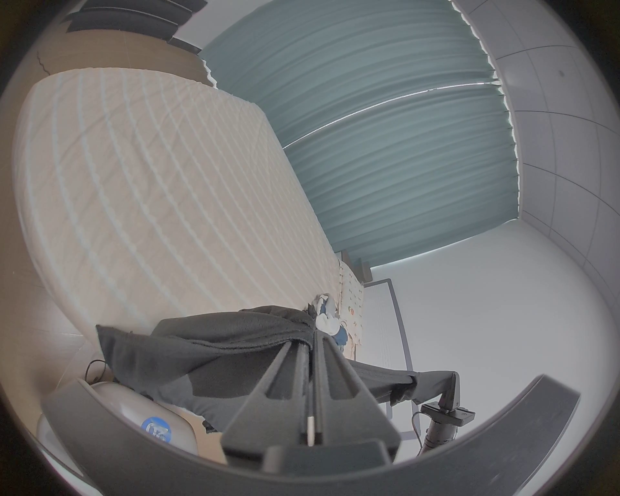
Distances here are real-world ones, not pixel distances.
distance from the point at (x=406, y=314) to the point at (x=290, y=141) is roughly 1.93 m
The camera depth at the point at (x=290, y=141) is 1.45 m.
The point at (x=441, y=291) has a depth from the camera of 1.28 m.
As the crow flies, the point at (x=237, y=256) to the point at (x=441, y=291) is 1.69 m.
